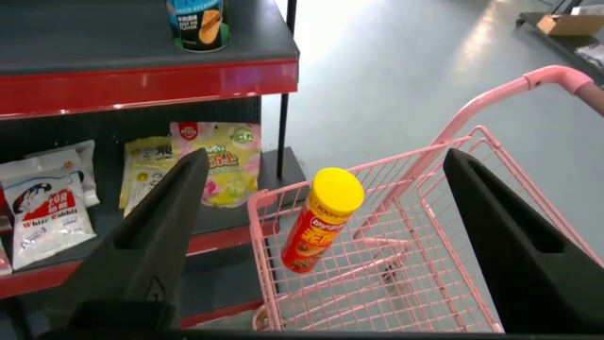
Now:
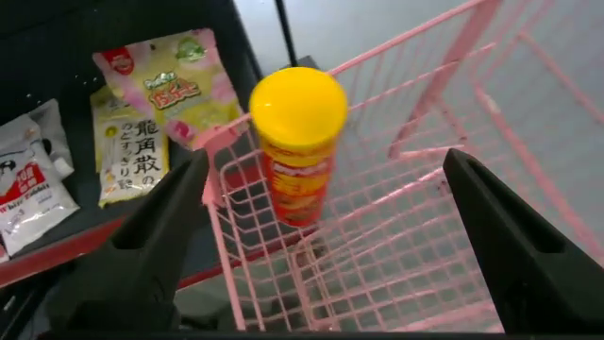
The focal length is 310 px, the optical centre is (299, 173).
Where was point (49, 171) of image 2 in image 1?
[80, 199]
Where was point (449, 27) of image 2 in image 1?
[399, 148]
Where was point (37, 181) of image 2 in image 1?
[67, 205]
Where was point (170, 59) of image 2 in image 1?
[225, 138]
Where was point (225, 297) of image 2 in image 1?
out of view
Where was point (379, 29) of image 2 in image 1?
[347, 138]
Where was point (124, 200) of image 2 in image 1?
hidden
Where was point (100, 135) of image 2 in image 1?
[131, 178]
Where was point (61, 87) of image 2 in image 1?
[104, 132]
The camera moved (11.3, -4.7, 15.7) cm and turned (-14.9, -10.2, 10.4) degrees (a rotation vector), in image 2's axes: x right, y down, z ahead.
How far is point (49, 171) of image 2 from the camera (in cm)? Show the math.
Same point in image 1: (80, 199)
Lens distortion: small
With the camera's turn undone = (80, 199) rotated by (14.9, 10.2, -10.4) degrees = (155, 150)
Shift in x = 155 - 49 = 106 px
Pixels from centre = 155 - 299 = -144 px
Depth = (focal length × move right - pixels from centre × move ahead) / shift = (310 × 11.3 - (-144) × 15.7) / 106 = (3503 - (-2260.8)) / 106 = 5763.8 / 106 = 54.4 cm
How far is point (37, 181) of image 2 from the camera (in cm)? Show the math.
Same point in image 1: (67, 205)
Lens distortion: small
With the camera's turn undone = (67, 205) rotated by (14.9, 10.2, -10.4) degrees = (146, 157)
Shift in x = 146 - 37 = 109 px
Pixels from centre = 146 - 299 = -153 px
Depth = (focal length × move right - pixels from centre × move ahead) / shift = (310 × 11.3 - (-153) × 15.7) / 109 = (3503 - (-2402.1)) / 109 = 5905.1 / 109 = 54.2 cm
